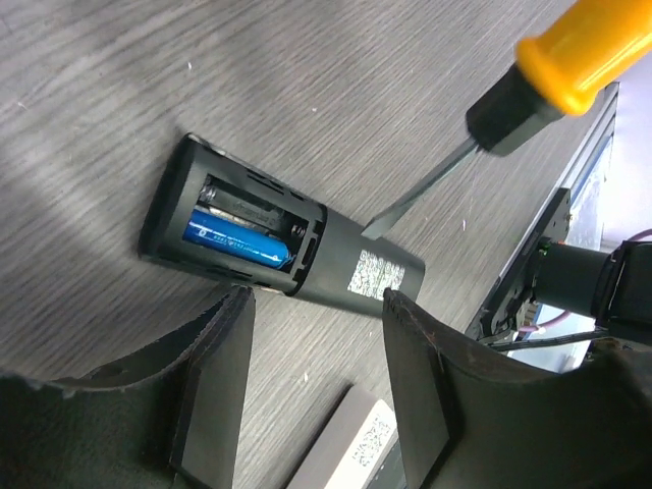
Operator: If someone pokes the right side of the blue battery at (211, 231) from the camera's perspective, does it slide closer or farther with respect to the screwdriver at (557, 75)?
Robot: Farther.
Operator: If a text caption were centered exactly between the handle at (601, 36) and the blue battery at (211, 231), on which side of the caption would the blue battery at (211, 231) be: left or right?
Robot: Left.
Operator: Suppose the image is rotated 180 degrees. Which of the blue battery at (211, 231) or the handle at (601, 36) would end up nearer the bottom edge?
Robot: The handle.
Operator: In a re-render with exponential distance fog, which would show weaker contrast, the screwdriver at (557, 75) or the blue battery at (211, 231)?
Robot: The blue battery.
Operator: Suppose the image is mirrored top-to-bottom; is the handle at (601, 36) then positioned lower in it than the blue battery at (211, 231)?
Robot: Yes.
